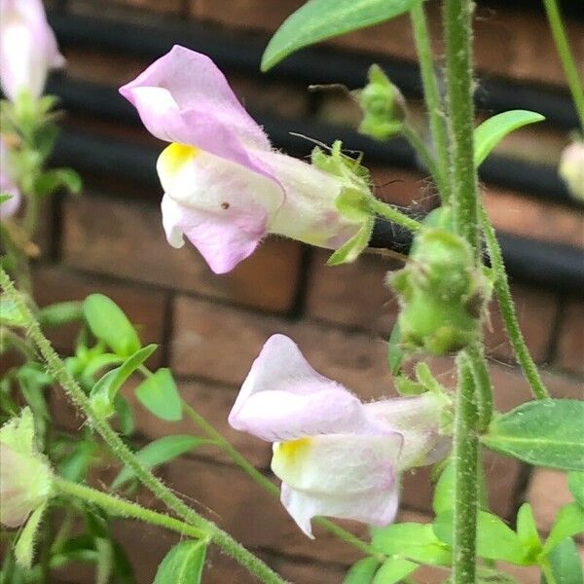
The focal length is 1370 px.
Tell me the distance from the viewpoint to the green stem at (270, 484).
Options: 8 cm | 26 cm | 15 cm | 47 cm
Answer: 26 cm
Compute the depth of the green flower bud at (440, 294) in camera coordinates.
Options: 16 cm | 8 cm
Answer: 16 cm
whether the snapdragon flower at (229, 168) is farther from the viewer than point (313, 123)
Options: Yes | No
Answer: No
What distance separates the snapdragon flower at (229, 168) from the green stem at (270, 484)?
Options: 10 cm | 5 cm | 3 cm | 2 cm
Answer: 10 cm
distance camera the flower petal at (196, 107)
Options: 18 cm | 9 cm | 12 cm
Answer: 18 cm
